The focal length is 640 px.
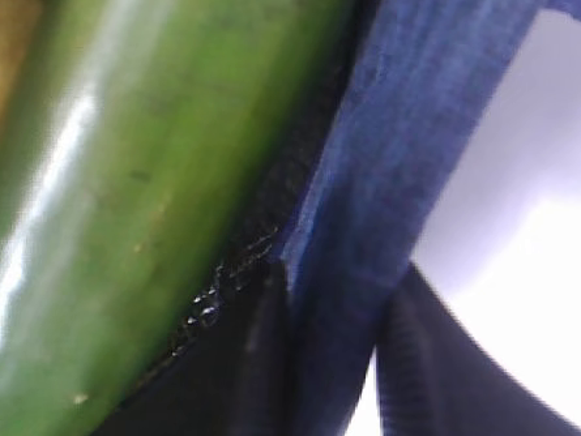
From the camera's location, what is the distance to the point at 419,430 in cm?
8.0

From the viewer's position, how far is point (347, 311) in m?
0.109

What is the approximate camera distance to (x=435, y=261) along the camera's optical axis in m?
0.185

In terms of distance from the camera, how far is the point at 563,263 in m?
0.159

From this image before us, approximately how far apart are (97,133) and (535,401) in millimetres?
74

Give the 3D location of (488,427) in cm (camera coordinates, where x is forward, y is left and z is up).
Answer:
(6.9, -2.1, -2.2)

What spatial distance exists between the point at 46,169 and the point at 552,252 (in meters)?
0.120

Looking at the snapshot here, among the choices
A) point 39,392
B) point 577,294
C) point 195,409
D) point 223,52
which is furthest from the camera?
point 577,294

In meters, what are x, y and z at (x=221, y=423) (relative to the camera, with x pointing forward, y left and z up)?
(0.072, 0.007, -0.022)

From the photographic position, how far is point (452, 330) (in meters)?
0.091

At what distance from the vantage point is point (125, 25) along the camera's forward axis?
102mm

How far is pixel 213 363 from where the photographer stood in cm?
8.5

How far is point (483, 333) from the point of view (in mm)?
179

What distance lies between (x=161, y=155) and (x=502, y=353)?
4.60 inches

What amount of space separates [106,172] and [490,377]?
0.066m

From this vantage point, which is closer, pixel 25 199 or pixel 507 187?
pixel 25 199

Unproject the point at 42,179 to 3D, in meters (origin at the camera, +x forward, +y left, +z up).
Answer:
(0.108, 0.040, 0.006)

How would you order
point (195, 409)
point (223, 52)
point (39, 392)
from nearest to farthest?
1. point (195, 409)
2. point (223, 52)
3. point (39, 392)

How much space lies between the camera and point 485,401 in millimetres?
74

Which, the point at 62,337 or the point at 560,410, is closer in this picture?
the point at 62,337

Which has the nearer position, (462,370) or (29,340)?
(462,370)
